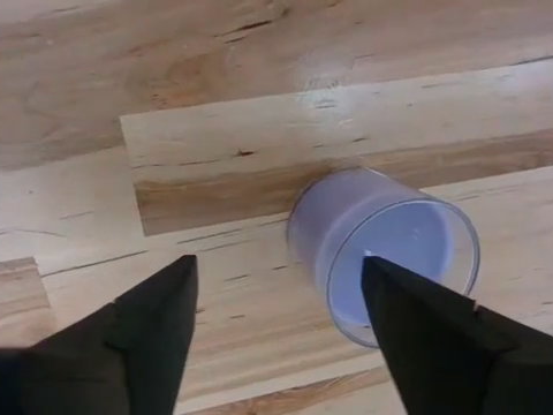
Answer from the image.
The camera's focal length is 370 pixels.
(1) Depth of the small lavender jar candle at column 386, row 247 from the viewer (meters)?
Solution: 0.123 meters
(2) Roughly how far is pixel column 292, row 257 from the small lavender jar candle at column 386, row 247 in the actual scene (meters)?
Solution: 0.045 meters
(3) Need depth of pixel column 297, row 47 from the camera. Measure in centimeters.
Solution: 12.9 centimeters
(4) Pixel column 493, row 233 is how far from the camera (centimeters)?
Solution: 18.3 centimeters
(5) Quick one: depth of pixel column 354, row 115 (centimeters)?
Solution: 14.3 centimeters
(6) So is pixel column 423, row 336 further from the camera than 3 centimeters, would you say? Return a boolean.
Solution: true
